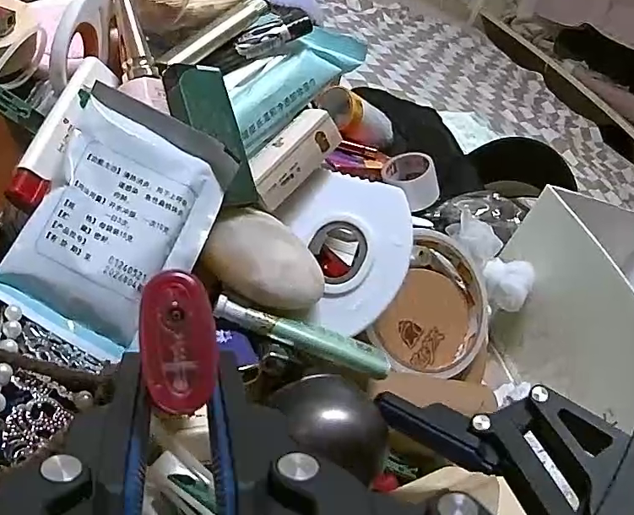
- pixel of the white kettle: No white kettle visible.
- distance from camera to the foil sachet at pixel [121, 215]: 7 in.
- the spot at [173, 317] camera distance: 4 in.
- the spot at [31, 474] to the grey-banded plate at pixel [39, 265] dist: Not in view.
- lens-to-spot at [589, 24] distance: 48 in.
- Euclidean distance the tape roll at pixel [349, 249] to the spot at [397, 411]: 3 in.
